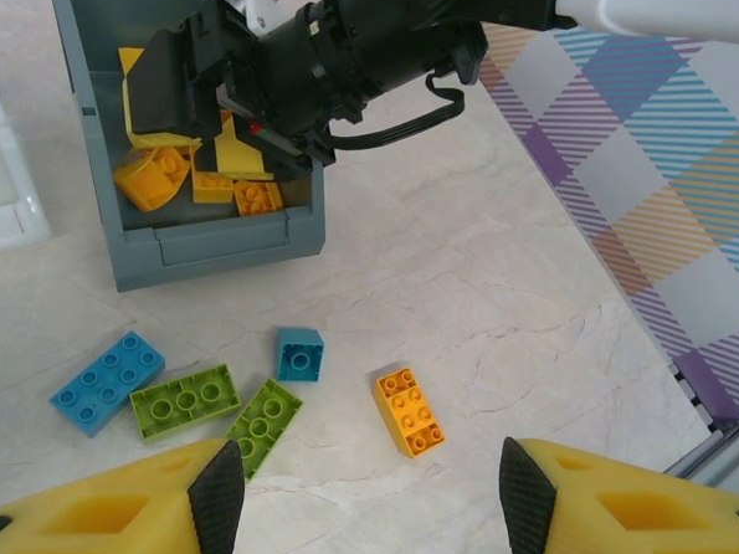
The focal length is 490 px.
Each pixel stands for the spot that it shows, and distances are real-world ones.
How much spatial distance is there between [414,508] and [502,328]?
187 mm

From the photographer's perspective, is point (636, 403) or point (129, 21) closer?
point (129, 21)

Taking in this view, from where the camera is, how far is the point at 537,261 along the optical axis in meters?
0.521

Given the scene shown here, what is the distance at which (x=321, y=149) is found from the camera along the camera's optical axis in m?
0.307

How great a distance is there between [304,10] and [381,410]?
10.86 inches

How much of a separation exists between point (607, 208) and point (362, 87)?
47.0 cm

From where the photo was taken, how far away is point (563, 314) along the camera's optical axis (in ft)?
1.632

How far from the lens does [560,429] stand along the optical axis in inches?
16.96

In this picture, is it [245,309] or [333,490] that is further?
[245,309]

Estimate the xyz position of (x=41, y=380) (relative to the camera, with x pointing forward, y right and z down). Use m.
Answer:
(0.313, -0.214, 0.068)

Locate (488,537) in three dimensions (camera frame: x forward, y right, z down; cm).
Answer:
(36.4, 9.0, 19.7)

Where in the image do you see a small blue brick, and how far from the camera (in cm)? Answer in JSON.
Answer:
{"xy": [299, 353], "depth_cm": 35.6}

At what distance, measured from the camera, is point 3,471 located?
0.285 m

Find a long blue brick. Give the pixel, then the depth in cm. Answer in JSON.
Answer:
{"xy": [106, 381], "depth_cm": 30.9}

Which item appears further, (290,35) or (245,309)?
(245,309)

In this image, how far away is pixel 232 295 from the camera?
0.386 meters

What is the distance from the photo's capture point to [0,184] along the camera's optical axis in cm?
36.2

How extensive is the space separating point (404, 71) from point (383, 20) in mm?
27

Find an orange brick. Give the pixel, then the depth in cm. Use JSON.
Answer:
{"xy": [410, 411], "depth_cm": 37.1}

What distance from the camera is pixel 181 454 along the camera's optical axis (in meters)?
0.082
